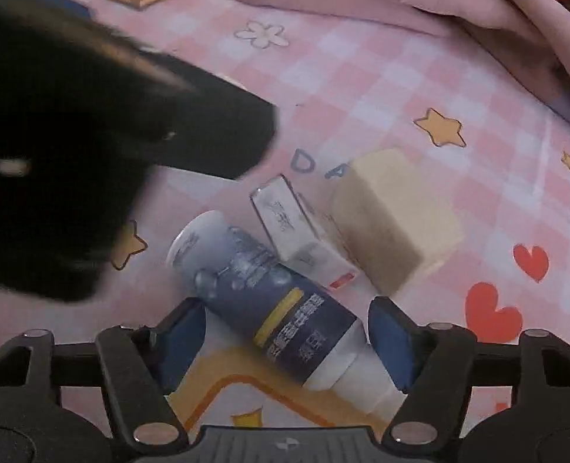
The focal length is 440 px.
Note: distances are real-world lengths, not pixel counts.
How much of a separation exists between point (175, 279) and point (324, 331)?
71 mm

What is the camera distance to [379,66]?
0.289 meters

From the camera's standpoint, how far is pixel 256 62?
272mm

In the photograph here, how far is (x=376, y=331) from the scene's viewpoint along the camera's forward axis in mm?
123

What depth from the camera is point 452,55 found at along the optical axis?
31.4 cm

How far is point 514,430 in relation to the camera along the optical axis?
0.177 feet

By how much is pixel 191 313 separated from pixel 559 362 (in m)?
0.095

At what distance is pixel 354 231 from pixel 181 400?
0.333 ft

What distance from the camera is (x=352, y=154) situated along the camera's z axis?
23.8 cm

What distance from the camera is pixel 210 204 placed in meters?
0.207

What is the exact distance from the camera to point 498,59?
0.317m

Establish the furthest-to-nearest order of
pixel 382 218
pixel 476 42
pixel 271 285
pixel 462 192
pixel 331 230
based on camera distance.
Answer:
pixel 476 42
pixel 462 192
pixel 331 230
pixel 382 218
pixel 271 285

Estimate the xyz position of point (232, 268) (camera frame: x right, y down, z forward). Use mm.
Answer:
(-18, 13, 155)

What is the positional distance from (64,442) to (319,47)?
0.293 meters

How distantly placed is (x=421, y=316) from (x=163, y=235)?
0.122 m

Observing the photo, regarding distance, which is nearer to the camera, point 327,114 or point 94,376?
point 94,376

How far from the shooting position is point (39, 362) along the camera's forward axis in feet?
0.230

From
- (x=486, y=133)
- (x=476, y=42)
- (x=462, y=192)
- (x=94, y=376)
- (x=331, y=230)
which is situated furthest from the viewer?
(x=476, y=42)

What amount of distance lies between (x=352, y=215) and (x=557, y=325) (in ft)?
0.413

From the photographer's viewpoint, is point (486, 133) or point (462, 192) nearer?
point (462, 192)

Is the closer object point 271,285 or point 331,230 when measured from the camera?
point 271,285

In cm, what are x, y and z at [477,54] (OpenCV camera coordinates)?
(16.2, -14.5, 32.1)

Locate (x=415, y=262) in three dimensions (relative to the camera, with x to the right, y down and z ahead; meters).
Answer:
(0.050, 0.012, 0.164)
